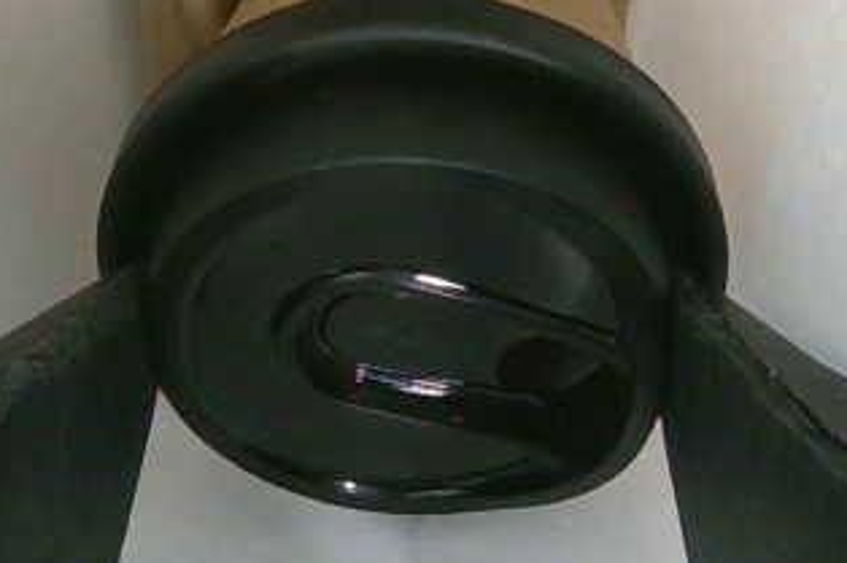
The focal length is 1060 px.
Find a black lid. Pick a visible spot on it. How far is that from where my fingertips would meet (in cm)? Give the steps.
Where the fingertips would meet: pixel (403, 295), depth ~ 14.9 cm
Black lid: pixel (411, 211), depth ~ 12.6 cm
Forward = object depth - fingertip depth = 12.6 - 14.9 = -2.3 cm
Right of the fingertips ~ 0.2 cm
Down from the fingertips ~ -1.3 cm
Straight-line distance = sqrt(forward**2 + right**2 + down**2) = sqrt((-2.3)**2 + 0.2**2 + (-1.3)**2) = 2.6 cm
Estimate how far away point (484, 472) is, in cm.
15.4
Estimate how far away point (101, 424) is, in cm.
12.3
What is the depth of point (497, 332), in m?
0.138
